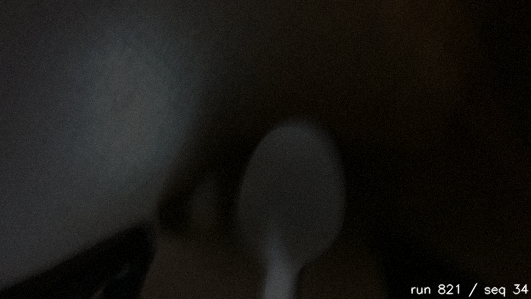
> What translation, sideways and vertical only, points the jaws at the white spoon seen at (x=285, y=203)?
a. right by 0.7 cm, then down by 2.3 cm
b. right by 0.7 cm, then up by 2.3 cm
b. right by 0.7 cm, then up by 2.3 cm
